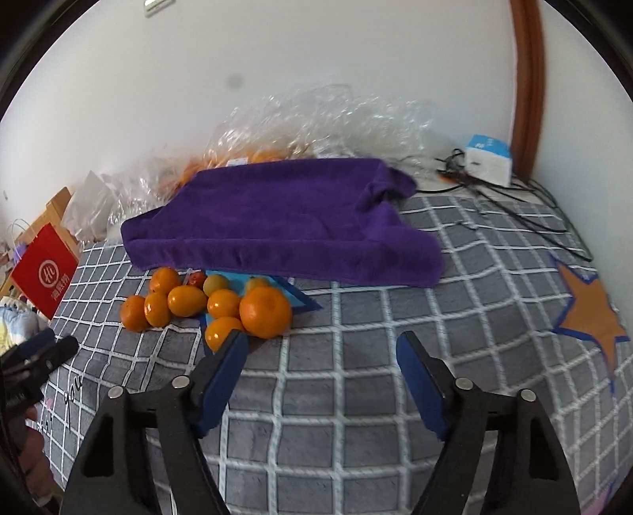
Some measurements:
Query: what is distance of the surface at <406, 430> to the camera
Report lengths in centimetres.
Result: 13
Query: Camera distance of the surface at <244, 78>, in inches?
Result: 15
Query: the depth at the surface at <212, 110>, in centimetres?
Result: 42
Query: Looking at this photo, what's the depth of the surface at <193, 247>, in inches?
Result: 9
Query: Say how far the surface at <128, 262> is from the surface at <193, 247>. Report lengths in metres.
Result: 0.17
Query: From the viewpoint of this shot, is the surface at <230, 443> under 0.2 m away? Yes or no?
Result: yes
